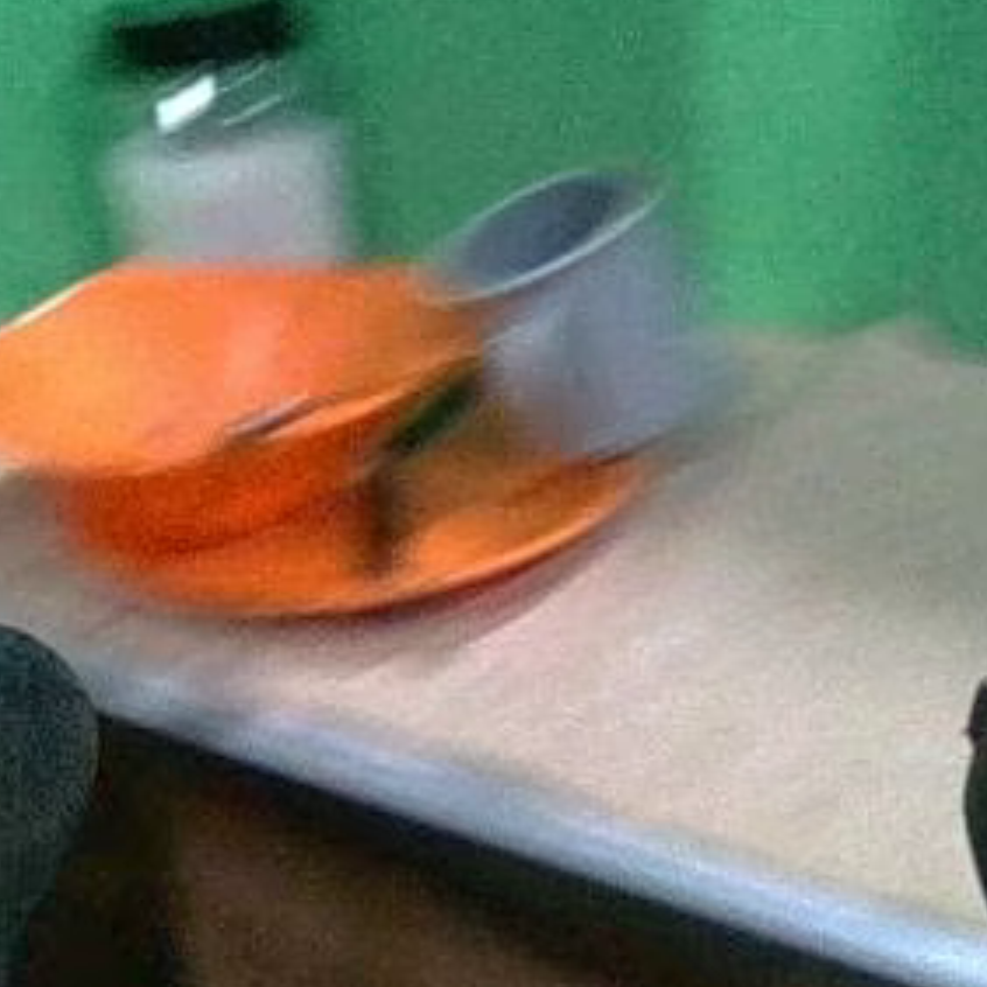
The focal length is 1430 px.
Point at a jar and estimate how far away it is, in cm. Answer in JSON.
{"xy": [225, 169], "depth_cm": 61.9}
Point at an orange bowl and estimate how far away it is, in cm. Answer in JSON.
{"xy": [131, 390], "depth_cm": 54.7}
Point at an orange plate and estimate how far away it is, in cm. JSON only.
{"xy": [498, 505], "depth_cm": 47.1}
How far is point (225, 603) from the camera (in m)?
0.431
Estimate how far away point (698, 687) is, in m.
0.388
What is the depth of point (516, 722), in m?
0.384
